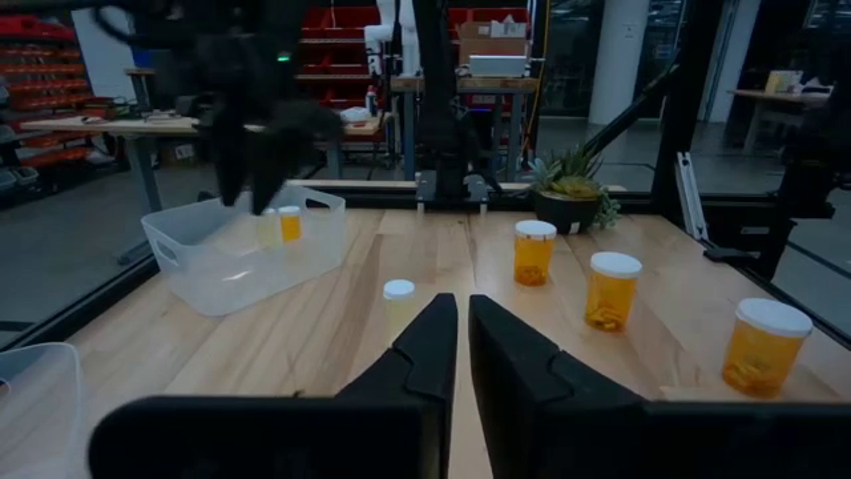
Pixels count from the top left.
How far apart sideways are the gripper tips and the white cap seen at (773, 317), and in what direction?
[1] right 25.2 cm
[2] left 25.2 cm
1
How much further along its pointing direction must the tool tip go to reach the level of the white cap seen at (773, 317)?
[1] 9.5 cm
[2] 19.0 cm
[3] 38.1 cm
2
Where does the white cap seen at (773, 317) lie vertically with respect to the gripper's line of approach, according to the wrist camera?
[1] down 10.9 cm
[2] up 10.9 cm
1
